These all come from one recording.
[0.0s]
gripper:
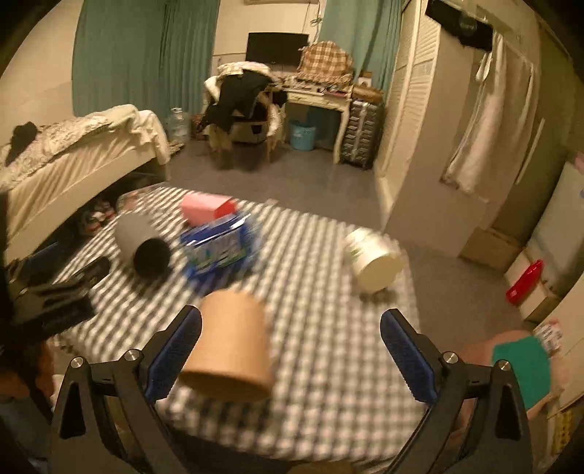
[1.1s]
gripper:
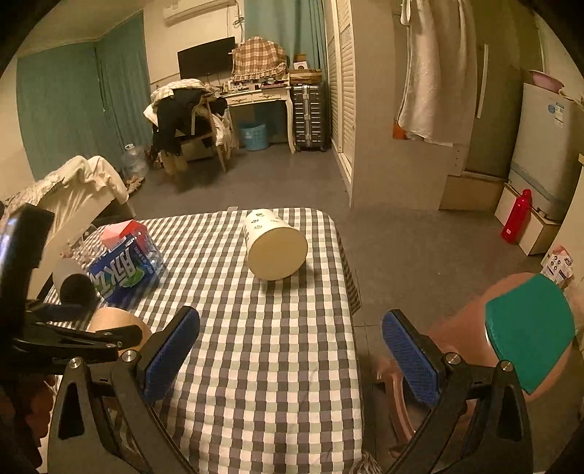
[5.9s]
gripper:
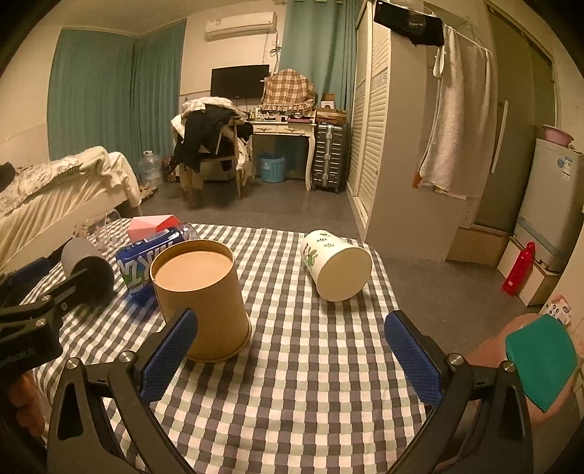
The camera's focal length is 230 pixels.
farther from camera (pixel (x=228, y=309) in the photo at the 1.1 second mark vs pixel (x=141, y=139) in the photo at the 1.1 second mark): Pixel (x=141, y=139) in the photo at the 1.1 second mark.
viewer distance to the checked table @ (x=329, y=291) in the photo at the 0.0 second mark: 318 mm.
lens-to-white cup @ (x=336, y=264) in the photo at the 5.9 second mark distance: 241 mm.
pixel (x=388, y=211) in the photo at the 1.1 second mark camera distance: 1315 mm.
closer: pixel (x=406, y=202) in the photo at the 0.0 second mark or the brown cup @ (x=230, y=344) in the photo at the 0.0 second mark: The brown cup @ (x=230, y=344) in the photo at the 0.0 second mark.
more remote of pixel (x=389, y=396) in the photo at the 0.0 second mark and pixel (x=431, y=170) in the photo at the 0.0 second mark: Pixel (x=431, y=170) in the photo at the 0.0 second mark.
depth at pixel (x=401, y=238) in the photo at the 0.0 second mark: 1348 mm.
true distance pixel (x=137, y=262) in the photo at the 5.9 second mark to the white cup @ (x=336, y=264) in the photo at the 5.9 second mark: 223 mm.
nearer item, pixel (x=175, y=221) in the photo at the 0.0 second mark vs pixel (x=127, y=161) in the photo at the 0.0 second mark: Pixel (x=175, y=221) in the photo at the 0.0 second mark.
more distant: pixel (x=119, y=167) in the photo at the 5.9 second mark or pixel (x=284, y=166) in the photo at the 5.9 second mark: Pixel (x=284, y=166) in the photo at the 5.9 second mark.
